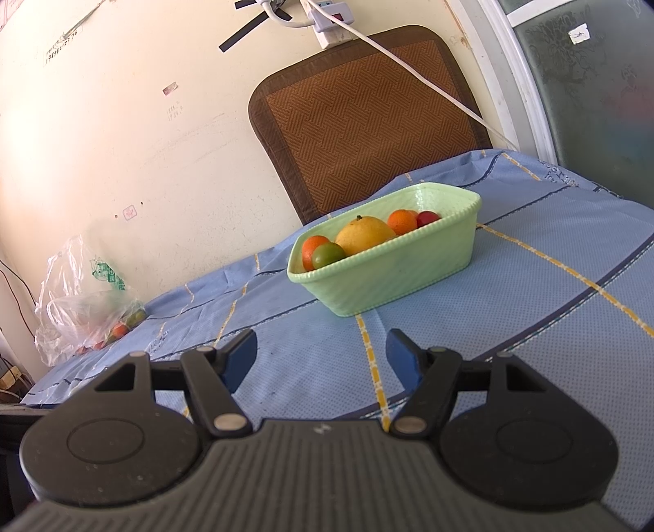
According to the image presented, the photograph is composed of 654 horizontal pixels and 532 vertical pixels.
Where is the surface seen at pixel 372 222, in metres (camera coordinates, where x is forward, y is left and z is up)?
(0.265, -0.046, 0.035)

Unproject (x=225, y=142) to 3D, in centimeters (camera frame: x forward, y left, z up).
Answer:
(49.0, 16.5, 21.2)

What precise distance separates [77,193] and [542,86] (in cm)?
92.0

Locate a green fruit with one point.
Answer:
(327, 255)

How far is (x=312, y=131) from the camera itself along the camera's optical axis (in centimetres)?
46.5

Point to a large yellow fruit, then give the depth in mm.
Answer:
[364,235], 256 mm

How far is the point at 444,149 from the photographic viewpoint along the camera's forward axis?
0.48 metres

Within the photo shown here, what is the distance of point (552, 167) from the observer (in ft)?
1.05

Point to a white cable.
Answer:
(410, 69)

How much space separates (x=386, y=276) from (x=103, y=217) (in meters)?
0.61

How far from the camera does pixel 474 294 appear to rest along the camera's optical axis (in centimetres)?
19.8

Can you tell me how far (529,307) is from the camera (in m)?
0.16

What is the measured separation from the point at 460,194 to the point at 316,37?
1.276ft

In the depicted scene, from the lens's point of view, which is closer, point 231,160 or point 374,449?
point 374,449

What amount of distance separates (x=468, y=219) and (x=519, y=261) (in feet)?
0.18

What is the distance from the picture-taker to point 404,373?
0.10 m

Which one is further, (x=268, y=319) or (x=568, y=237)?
(x=268, y=319)

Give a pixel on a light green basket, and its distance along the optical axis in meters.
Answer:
[393,278], 0.227 meters

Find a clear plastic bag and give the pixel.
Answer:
(78,303)

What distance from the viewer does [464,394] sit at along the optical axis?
0.384 feet

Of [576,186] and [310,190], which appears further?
[310,190]

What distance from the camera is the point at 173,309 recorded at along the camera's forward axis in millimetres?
539
